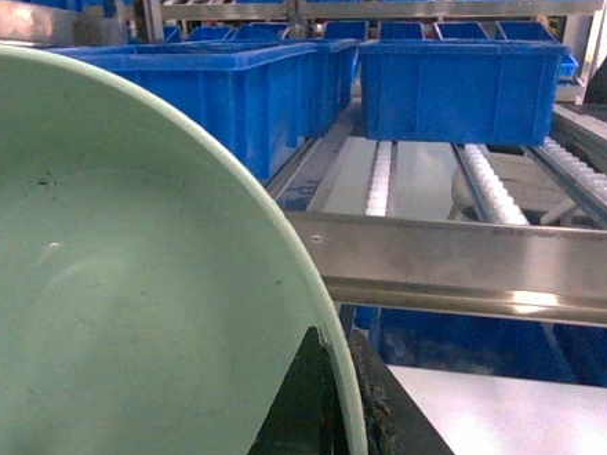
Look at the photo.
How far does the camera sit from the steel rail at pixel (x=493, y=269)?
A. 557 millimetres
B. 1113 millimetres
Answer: A. 557 millimetres
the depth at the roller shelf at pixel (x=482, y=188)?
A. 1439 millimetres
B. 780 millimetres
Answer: B. 780 millimetres
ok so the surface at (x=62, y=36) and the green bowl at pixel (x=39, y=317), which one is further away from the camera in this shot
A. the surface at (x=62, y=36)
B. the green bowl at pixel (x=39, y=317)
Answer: A. the surface at (x=62, y=36)
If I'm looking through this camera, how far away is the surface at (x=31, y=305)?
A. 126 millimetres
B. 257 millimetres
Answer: A. 126 millimetres
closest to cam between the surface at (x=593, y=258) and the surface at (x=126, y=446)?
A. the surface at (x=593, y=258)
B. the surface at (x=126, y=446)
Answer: B. the surface at (x=126, y=446)
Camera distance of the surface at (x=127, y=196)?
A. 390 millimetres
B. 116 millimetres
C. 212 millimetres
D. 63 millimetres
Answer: B. 116 millimetres
